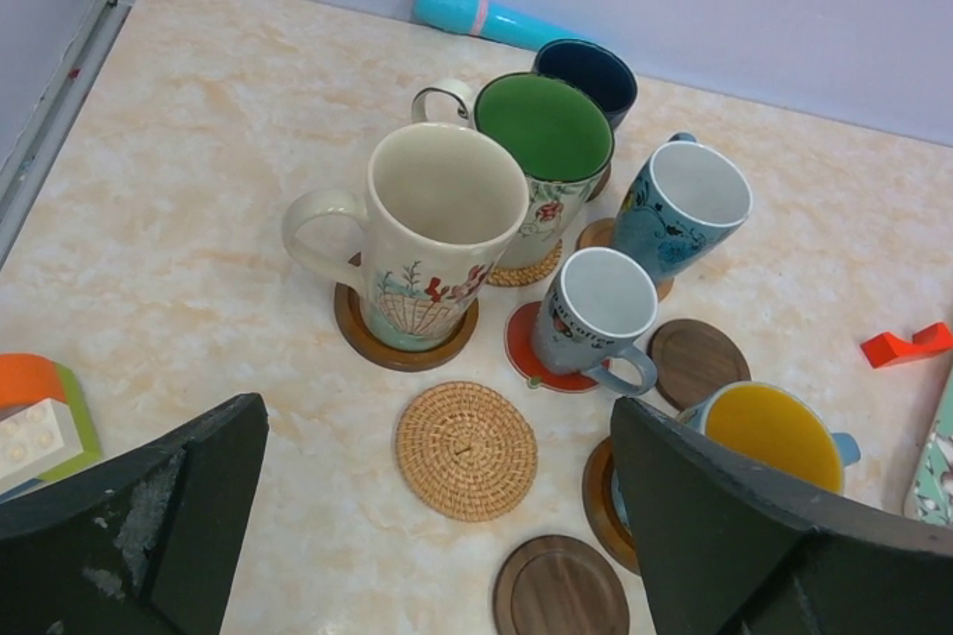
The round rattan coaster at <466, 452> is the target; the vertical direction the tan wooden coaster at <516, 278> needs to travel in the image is down.
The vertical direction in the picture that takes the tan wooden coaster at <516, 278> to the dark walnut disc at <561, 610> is down.
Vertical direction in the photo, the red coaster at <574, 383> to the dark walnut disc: down.
